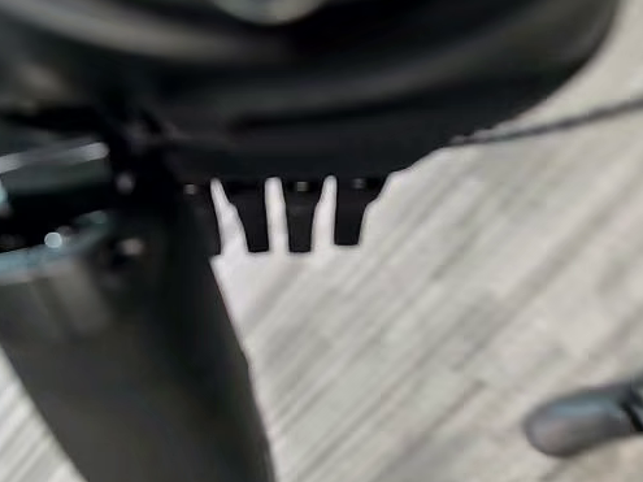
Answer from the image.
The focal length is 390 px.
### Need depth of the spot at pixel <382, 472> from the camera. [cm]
56.2 centimetres from the camera.

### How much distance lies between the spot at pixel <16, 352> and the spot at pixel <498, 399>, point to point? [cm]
Roughly 58.1 centimetres in a straight line.

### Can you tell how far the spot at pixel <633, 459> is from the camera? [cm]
Roughly 48.4 centimetres from the viewpoint.

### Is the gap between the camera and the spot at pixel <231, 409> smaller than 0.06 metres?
No

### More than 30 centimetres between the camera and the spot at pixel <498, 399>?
Yes

